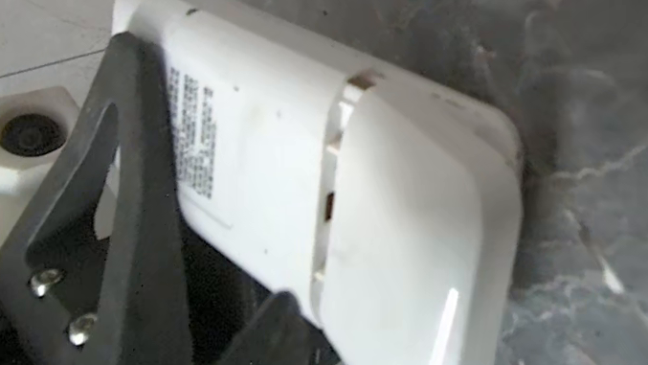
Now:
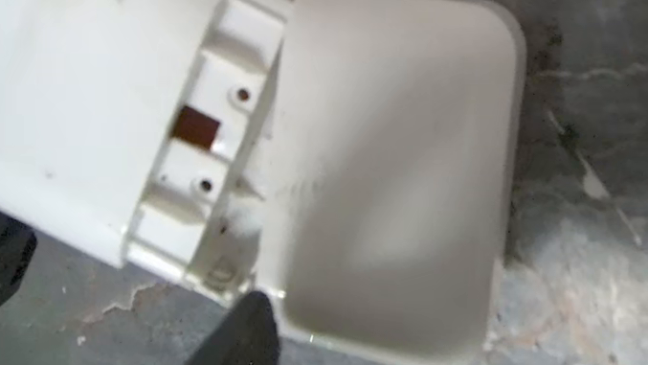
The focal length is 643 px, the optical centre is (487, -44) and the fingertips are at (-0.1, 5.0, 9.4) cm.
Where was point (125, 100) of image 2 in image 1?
[291, 188]
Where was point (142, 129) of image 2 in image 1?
[304, 212]
